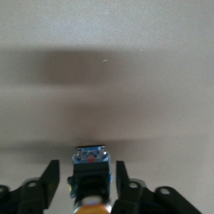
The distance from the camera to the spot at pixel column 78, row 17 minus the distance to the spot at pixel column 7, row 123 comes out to -2 cm.
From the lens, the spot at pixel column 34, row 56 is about 15 cm away.
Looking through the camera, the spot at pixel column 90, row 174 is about 14 cm away.
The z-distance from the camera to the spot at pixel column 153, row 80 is 17 cm.
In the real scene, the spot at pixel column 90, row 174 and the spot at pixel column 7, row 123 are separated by 10 cm, point to point.
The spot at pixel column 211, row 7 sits 15 cm from the camera.
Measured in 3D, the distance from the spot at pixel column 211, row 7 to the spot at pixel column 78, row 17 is 11 cm.
